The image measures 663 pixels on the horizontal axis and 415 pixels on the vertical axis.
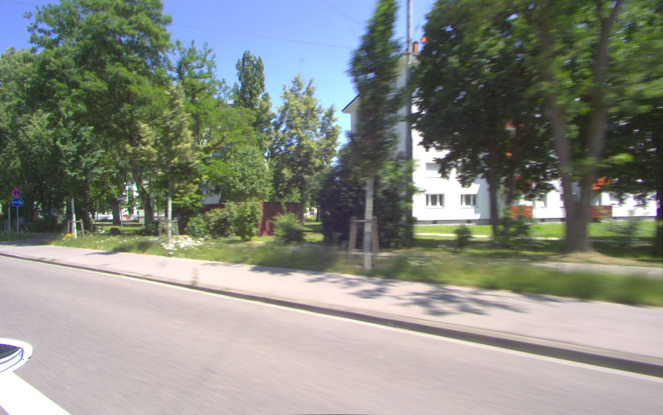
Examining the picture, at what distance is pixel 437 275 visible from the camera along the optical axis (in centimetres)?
725

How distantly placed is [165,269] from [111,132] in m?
20.3

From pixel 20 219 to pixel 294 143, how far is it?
87.0 ft

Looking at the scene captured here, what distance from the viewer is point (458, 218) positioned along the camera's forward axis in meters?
30.8

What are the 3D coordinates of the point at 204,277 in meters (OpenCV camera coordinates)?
(-2.99, 1.45, 8.00)

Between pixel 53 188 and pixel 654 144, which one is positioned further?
pixel 53 188

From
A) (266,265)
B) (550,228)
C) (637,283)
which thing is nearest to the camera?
(637,283)

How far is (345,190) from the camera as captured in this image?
13434mm

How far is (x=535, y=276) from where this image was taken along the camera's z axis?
673 centimetres

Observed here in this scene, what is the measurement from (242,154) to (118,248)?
2386cm

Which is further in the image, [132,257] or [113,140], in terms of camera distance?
[113,140]

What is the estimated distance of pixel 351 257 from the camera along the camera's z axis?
28.8ft

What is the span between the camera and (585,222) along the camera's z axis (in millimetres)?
9579

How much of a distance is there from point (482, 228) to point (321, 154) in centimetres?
1459

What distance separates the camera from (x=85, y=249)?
1492 centimetres

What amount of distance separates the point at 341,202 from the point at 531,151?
838 cm

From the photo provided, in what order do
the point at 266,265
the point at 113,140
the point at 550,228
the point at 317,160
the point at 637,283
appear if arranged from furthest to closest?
the point at 550,228 > the point at 113,140 > the point at 317,160 > the point at 266,265 > the point at 637,283

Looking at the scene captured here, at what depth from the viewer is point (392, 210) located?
499 inches

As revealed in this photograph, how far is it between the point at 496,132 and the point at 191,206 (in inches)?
722

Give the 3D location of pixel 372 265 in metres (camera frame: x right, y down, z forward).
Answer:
(1.06, 1.30, 8.98)

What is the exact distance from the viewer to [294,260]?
9679 millimetres

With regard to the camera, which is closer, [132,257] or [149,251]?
[132,257]

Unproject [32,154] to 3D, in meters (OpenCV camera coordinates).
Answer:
(-25.17, -4.77, 28.46)
